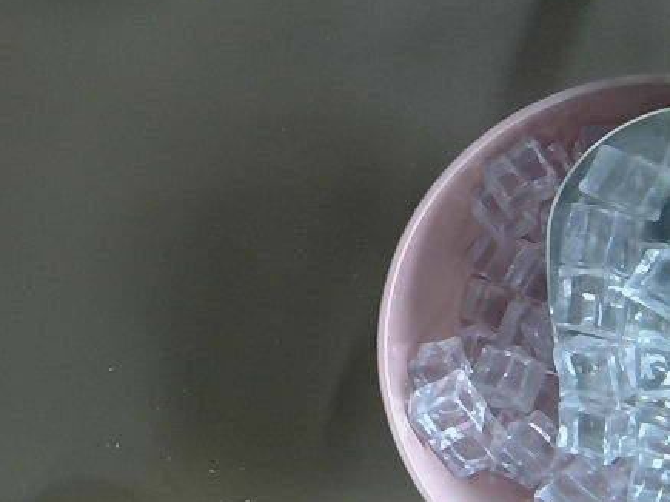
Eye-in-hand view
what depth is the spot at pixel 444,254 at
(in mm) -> 321 millimetres
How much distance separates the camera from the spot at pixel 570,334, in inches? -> 10.8 inches
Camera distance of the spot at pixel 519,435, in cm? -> 29.7 centimetres
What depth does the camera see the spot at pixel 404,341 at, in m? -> 0.303 metres
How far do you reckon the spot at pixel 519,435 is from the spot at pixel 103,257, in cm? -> 22.2 centimetres
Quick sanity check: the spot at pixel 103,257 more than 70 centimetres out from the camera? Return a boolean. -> False
